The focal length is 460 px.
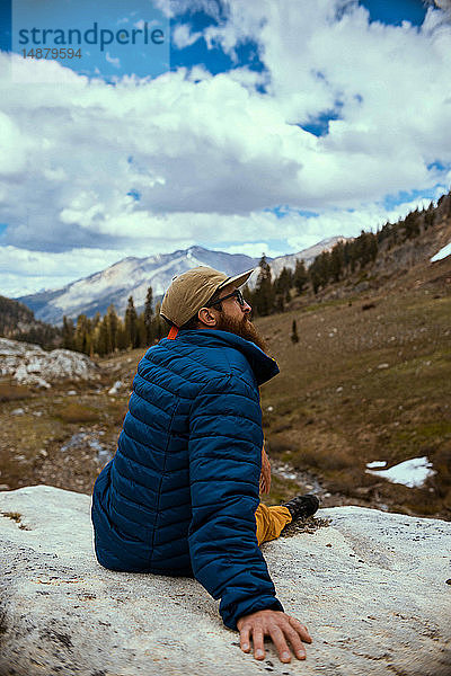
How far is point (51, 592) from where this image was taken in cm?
329

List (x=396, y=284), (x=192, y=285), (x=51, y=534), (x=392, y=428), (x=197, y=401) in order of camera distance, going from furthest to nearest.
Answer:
1. (x=396, y=284)
2. (x=392, y=428)
3. (x=51, y=534)
4. (x=192, y=285)
5. (x=197, y=401)

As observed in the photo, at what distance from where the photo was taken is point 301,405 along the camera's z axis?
94.4ft

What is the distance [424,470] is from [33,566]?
597 inches

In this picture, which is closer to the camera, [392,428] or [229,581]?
[229,581]

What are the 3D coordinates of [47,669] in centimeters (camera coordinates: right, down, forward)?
(-103, 194, 266)

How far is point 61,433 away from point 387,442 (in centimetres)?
1699

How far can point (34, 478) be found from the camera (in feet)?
59.4

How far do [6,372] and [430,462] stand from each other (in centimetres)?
4193

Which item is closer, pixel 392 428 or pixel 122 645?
pixel 122 645

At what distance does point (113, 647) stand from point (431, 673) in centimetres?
214

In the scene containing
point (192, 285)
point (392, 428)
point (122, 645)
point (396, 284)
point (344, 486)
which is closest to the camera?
point (122, 645)

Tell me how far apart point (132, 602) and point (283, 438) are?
2105cm

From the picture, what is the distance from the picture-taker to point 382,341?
37688 millimetres

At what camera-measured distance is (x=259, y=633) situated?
2.68 m

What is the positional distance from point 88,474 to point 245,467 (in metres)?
17.3

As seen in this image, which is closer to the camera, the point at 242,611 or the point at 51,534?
the point at 242,611

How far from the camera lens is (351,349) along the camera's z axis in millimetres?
39062

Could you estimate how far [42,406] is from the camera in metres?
33.6

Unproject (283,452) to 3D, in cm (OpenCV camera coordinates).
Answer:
(281, 554, 2208)

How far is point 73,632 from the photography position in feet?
9.22

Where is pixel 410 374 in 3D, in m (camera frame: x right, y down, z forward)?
(10.69, 2.11, 26.28)

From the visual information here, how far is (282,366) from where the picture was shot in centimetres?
4166
